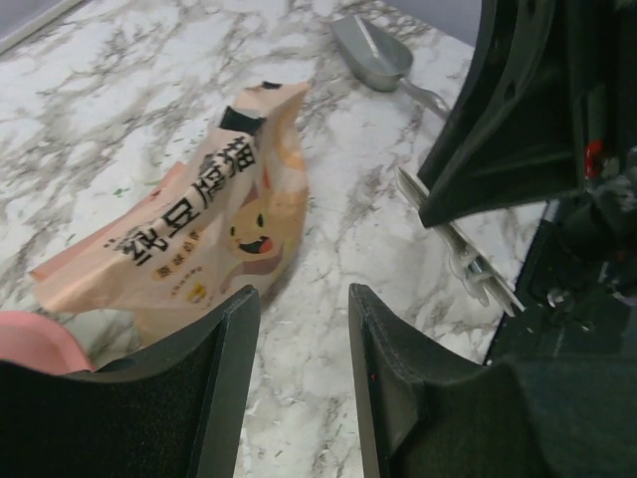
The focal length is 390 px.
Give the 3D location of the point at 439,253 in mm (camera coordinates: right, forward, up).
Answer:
(137, 457, -11)

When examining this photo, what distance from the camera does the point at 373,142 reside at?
51.5cm

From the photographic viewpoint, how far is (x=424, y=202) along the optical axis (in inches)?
8.64

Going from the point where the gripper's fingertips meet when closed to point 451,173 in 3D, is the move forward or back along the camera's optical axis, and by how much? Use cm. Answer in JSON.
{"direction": "forward", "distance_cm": 5.3}

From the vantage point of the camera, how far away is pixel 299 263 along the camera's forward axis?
1.418ft

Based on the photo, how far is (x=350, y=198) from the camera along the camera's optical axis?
47.5cm

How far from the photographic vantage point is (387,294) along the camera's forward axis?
429mm

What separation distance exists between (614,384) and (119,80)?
1.999 ft

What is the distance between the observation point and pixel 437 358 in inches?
3.05

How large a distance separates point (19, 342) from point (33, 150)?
30.1 centimetres

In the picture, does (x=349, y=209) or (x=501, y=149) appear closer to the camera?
(x=501, y=149)

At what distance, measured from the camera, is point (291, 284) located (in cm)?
42.1

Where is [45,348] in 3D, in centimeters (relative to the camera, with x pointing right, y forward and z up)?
(-19.8, 27.6, -7.4)

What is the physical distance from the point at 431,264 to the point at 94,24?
57.4 centimetres

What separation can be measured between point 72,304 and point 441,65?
0.58 m

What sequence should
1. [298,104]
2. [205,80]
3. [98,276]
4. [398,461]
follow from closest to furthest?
[398,461] → [98,276] → [298,104] → [205,80]

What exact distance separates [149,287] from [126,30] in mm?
479

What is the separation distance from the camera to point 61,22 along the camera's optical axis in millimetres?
547

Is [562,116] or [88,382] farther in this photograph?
[562,116]

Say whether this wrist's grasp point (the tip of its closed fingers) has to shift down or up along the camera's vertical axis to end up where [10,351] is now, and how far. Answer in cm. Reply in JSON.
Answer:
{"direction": "down", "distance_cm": 4.8}

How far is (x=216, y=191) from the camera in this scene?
0.28 meters

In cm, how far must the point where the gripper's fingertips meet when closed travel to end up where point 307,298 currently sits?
27.0

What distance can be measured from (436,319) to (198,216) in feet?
0.91

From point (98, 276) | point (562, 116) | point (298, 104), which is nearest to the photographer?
point (562, 116)

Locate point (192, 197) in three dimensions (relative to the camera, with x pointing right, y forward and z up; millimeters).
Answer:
(-86, 259, 31)

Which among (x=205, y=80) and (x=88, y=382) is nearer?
(x=88, y=382)

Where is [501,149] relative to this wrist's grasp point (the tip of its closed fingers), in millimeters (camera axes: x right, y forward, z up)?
(94, 40, 64)
